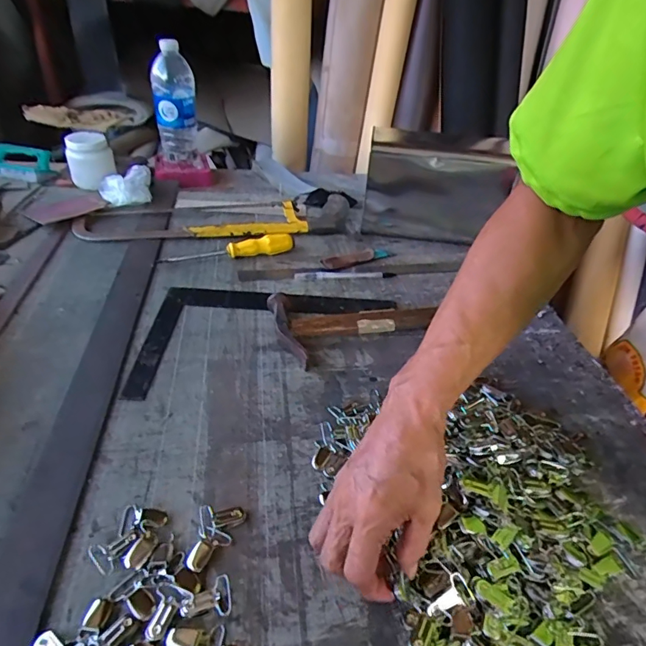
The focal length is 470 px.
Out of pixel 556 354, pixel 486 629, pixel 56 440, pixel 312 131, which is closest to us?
pixel 486 629

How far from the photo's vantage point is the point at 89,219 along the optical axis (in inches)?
30.67

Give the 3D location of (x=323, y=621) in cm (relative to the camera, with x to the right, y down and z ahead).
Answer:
(0.0, 20.9, 32.7)

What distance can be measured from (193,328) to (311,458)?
0.779ft

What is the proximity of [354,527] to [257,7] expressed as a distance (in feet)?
5.02

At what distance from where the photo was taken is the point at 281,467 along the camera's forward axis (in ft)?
1.40

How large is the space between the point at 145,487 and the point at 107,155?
714 mm

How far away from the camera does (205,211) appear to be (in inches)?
32.79

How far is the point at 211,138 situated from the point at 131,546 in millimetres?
1573

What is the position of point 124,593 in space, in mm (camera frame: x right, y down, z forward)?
(-141, 193, 332)

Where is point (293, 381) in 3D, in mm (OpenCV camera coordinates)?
(-33, 65, 520)

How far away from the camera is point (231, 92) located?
2.05 m

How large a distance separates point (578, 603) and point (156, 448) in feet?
1.20

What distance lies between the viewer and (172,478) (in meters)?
0.41

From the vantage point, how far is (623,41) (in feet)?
0.90

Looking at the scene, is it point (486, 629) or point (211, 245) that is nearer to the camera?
point (486, 629)

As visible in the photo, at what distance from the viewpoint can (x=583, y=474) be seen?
442 mm

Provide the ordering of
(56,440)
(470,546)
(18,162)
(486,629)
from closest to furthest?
(486,629), (470,546), (56,440), (18,162)

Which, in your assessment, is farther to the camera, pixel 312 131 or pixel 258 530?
pixel 312 131

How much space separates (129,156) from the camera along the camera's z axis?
1.65m

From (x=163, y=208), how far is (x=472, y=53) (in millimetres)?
1103

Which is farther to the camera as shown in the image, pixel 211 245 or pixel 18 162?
pixel 18 162

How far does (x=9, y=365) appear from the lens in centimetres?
49.9
